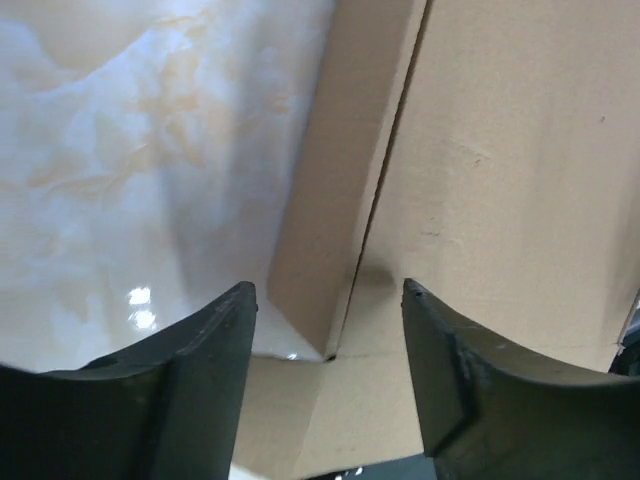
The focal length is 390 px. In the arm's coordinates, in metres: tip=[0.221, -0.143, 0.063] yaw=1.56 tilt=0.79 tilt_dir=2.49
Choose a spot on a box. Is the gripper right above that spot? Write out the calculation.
Box: at (503, 199)
Spot straight below the gripper: (327, 290)
Offset right in the image ≈ 0.085 m
Offset up in the image ≈ 0.029 m
Image right, in the arm's axes = (cos(yaw), sin(yaw)) = (cos(1.56), sin(1.56)) = (0.011, 1.000)
Image up, in the arm's axes = (-sin(yaw), cos(yaw)) = (-1.000, 0.011)
Move = offset right × image right + offset up × image up = 0.085 × (0.011, 1.000) + 0.029 × (-1.000, 0.011) = (-0.028, 0.085) m
Target = tip + move = (0.221, -0.143) + (-0.028, 0.085) = (0.193, -0.058) m
Length of the move = √((-0.028)² + 0.085²) = 0.089 m
Lined up (within 0.02 m)? 0.089 ≥ 0.02, so no
